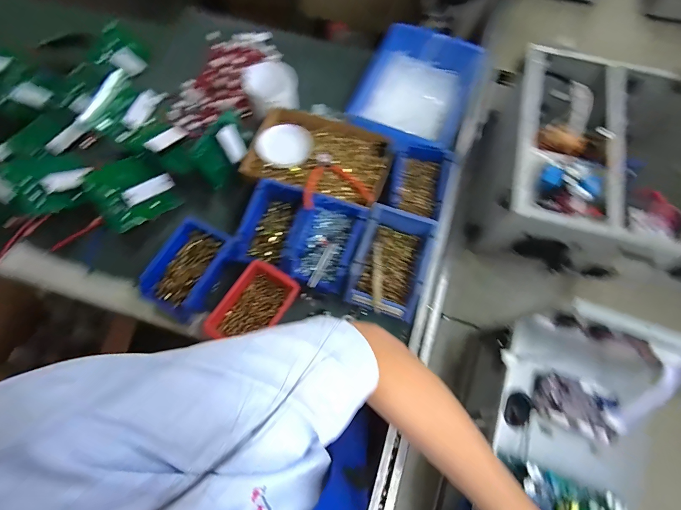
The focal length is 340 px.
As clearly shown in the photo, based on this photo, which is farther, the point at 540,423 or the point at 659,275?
the point at 659,275

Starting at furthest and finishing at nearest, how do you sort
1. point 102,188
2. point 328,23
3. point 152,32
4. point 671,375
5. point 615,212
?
point 328,23 > point 152,32 > point 102,188 > point 615,212 > point 671,375

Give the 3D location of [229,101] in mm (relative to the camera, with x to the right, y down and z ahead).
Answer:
(-246, -340, 759)

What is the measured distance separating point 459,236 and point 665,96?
474 millimetres

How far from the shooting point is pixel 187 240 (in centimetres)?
61.8

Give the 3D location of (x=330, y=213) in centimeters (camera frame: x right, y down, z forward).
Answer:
(-2.0, -7.9, 65.5)

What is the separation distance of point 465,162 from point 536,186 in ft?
0.658

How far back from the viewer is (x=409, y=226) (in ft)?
2.047

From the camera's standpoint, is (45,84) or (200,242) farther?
(45,84)

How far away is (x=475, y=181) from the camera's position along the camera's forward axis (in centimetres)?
71.5

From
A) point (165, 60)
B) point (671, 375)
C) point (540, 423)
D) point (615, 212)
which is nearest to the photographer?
point (671, 375)

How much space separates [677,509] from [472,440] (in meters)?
0.591

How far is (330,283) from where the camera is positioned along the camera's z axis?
62.1cm

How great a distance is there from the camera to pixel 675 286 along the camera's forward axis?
2.115 ft

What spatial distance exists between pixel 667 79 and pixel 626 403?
0.643m

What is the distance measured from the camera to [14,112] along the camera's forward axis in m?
0.807

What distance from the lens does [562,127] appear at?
0.641 meters

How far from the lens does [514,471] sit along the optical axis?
393 millimetres

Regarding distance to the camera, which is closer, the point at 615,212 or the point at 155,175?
the point at 615,212

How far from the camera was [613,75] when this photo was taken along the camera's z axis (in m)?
0.624

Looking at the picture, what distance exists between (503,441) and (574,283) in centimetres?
39.2

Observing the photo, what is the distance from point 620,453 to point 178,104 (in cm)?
97.2

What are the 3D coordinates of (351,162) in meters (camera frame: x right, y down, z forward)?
(0.022, -0.190, 0.704)
